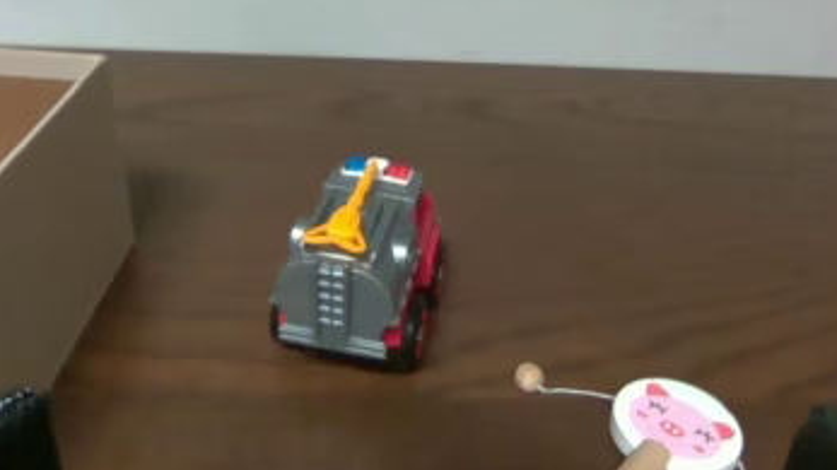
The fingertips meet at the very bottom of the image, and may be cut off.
Operator: what sideways move puts the gripper in line with the round pig-face paddle in metres?
Robot: The lateral offset of the round pig-face paddle from the gripper fingertips is 0.099 m to the right.
Operator: how far forward must the claw go to be level with the round pig-face paddle
Give it in metres.
Robot: Measured along the approach axis, the fingertips are short of the round pig-face paddle by 0.159 m.
